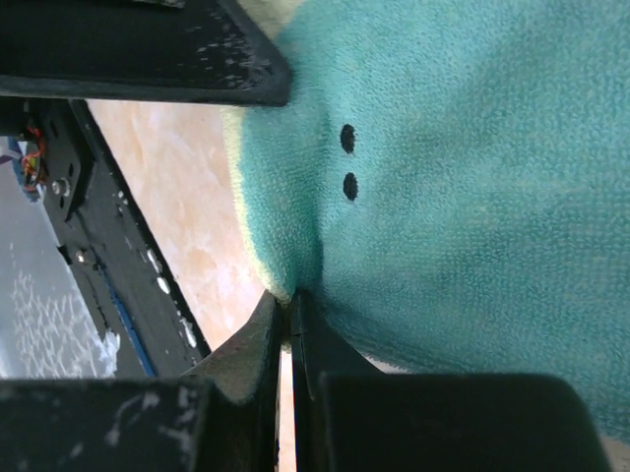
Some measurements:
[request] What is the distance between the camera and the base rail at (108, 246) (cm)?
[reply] 27.8cm.
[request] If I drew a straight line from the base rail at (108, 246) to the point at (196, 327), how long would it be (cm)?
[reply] 9.9cm.
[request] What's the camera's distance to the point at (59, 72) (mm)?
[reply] 95mm.
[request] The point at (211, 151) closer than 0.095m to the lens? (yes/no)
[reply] No.
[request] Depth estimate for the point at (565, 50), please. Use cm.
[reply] 8.7cm.
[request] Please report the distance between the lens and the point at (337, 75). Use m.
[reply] 0.124m.
